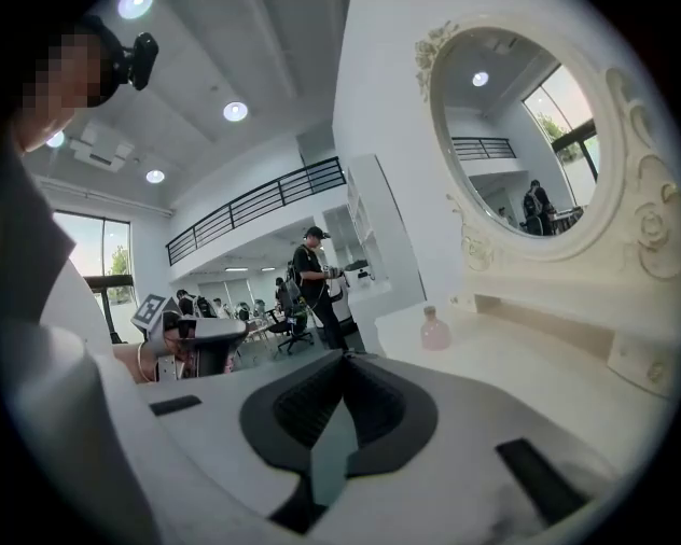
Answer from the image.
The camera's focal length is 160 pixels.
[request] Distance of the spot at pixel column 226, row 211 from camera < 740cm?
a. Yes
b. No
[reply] a.
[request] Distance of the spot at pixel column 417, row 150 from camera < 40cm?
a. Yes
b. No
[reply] b.
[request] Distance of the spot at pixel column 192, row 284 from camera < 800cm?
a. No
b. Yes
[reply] b.
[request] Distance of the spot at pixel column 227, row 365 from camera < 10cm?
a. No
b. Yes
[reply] a.
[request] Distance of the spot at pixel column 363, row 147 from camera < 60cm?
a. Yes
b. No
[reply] b.
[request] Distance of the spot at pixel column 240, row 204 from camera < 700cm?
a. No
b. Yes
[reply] b.
